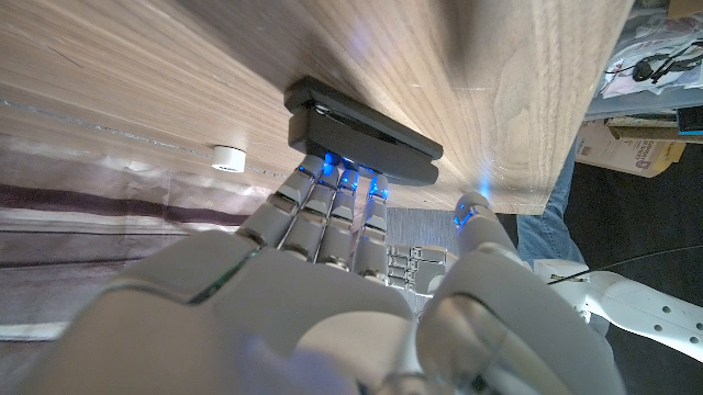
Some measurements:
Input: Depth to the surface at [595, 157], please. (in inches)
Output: Its depth is about 62.8 in.
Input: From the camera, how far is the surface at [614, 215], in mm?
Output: Close to 1648 mm.
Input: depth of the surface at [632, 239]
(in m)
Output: About 1.576 m.
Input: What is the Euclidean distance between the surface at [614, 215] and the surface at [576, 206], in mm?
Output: It comes to 204 mm.
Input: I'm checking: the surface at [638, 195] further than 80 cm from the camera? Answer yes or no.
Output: yes
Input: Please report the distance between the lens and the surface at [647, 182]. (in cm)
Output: Its depth is about 157.4 cm.
